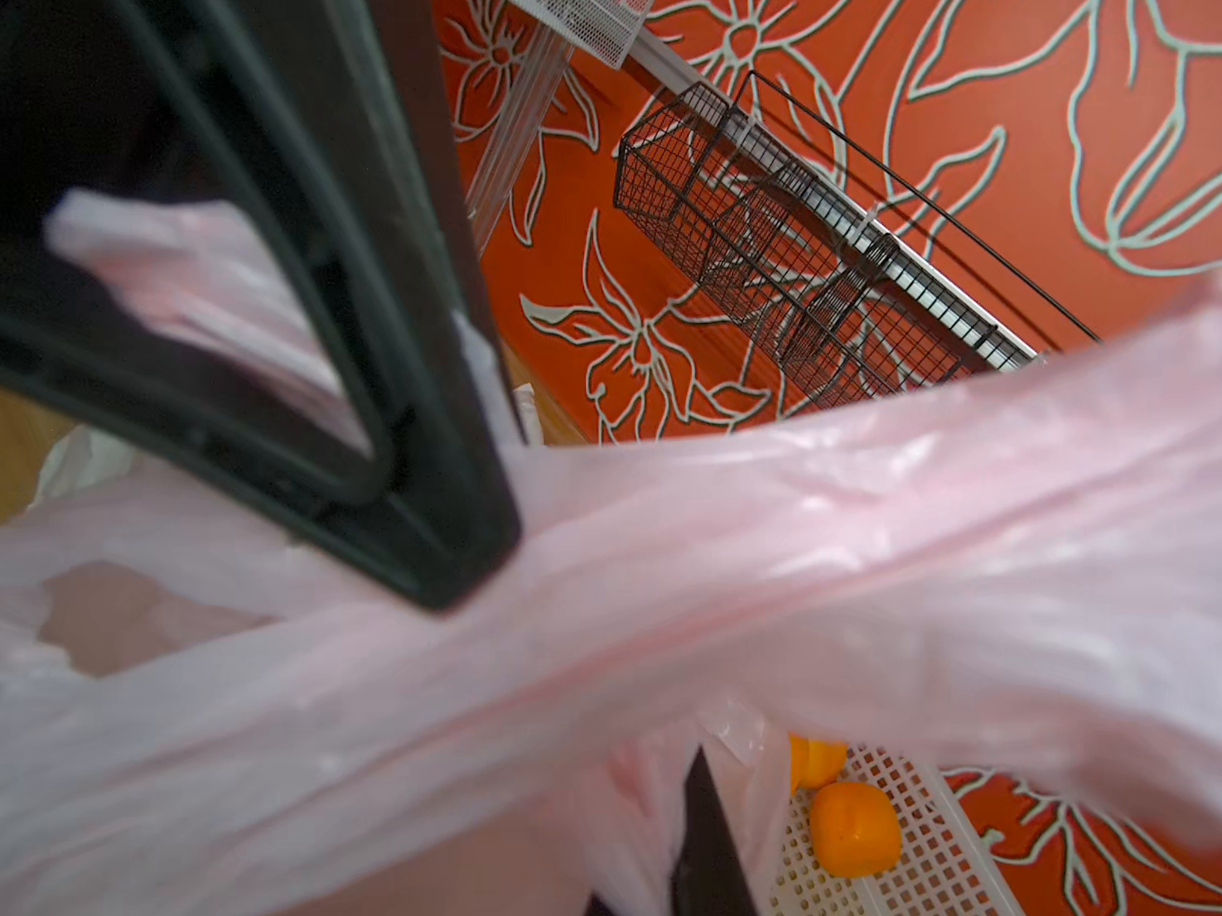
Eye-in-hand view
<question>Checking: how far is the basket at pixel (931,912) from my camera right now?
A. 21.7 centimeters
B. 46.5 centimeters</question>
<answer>B.</answer>
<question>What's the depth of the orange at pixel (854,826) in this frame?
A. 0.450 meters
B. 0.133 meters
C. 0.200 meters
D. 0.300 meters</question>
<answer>A.</answer>
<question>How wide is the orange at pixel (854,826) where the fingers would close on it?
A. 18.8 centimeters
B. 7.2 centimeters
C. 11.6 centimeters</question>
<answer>B.</answer>
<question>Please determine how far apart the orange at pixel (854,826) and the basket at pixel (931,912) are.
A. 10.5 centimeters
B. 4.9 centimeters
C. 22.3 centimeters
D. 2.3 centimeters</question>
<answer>A.</answer>
